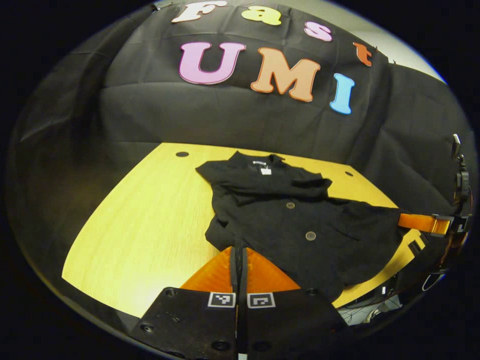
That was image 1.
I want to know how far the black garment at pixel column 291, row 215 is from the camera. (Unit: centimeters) 32.4 cm.
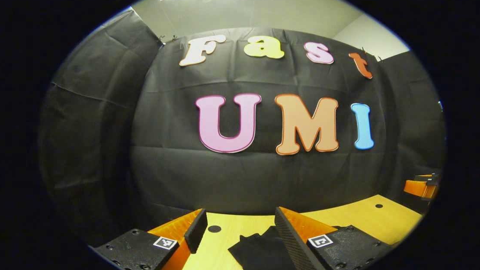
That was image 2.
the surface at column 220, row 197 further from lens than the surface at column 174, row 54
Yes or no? No.
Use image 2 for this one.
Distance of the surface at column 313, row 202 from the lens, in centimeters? 52.7 cm.
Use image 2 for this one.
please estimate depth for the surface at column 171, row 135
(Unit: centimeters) 60.3 cm.
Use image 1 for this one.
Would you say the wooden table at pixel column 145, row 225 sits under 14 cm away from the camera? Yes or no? No.
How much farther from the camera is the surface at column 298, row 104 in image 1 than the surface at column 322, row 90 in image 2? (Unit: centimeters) 12.1 cm.
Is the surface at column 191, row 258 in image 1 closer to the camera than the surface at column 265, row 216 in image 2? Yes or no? Yes.
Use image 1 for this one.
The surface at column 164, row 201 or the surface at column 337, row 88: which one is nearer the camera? The surface at column 164, row 201.
